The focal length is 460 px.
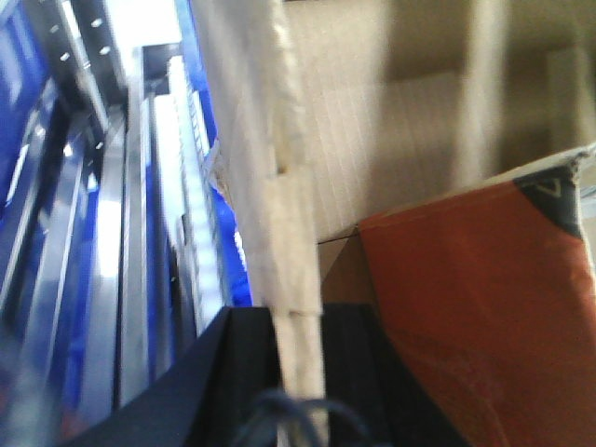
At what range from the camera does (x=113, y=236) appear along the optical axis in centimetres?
53.7

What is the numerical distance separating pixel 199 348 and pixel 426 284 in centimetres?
14.4

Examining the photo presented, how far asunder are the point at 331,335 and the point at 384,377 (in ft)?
0.042

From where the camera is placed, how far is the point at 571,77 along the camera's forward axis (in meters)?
0.317

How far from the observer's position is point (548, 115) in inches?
12.24

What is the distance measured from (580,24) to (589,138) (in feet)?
0.268

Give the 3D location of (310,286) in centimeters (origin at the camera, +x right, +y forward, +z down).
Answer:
(0.4, 8.7, 1.6)

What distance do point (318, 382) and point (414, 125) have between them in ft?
0.789

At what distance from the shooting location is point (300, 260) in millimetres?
86

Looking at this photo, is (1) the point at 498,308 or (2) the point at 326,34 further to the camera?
(2) the point at 326,34

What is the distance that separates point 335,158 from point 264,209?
196 mm

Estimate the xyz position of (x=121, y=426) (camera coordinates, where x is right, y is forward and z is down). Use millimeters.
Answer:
(-24, 66, 32)

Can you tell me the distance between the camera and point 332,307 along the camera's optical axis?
96 mm

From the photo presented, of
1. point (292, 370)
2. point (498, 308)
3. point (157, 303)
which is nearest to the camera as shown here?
point (292, 370)

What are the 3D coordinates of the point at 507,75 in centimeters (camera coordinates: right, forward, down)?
(14.9, 31.2, -8.7)

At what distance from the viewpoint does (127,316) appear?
469 mm

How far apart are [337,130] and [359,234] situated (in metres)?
0.065

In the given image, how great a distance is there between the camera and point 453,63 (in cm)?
30.7

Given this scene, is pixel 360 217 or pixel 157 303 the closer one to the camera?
pixel 360 217

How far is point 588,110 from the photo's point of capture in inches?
12.37

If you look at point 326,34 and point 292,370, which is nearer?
point 292,370

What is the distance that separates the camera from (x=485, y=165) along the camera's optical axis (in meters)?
0.301

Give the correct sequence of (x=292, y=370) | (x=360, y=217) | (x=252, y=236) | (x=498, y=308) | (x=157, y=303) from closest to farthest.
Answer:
(x=292, y=370), (x=252, y=236), (x=498, y=308), (x=360, y=217), (x=157, y=303)
